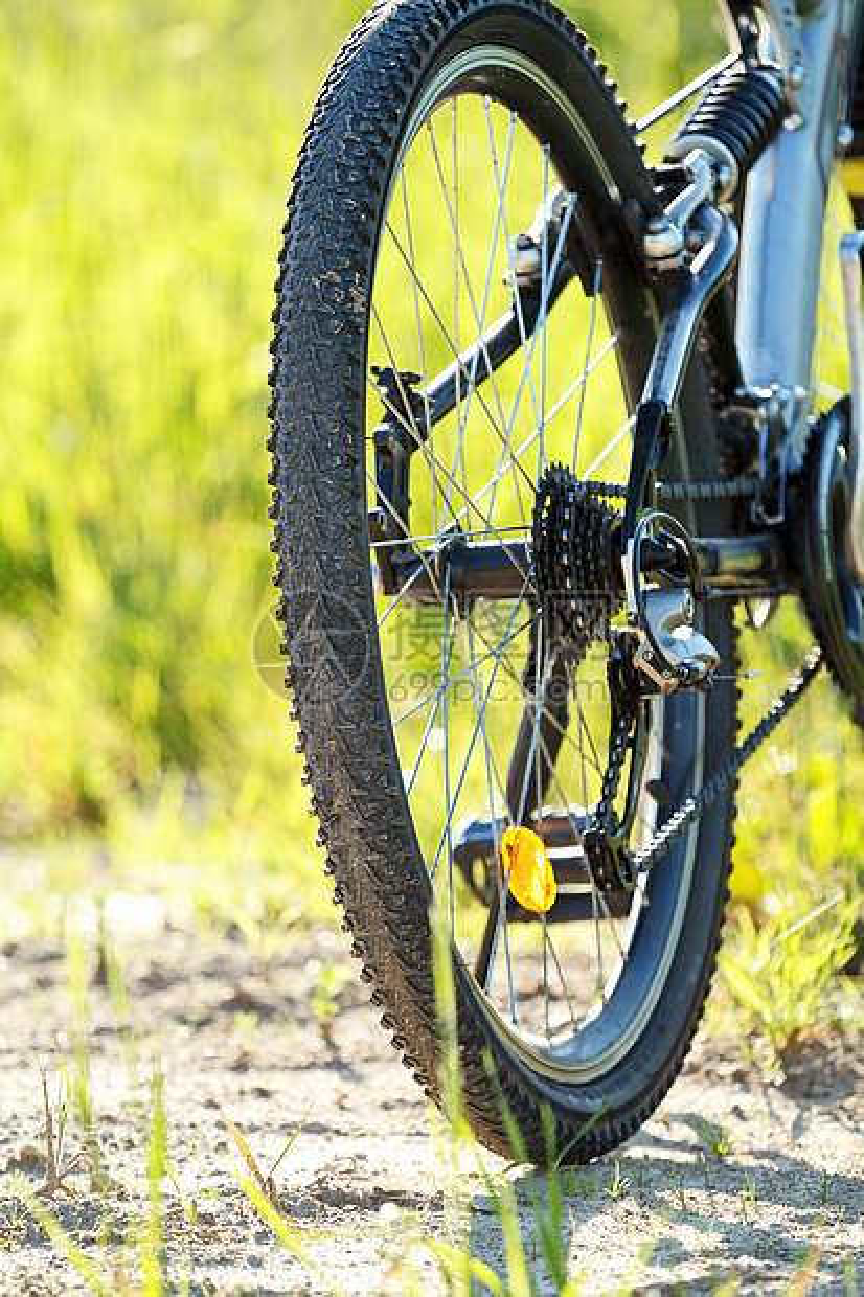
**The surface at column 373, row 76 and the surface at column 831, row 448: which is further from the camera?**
surface at column 831, row 448

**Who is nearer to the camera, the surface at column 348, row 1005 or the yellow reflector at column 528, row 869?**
yellow reflector at column 528, row 869

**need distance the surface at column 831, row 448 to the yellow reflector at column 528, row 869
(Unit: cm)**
40

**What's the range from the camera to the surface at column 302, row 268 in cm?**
121

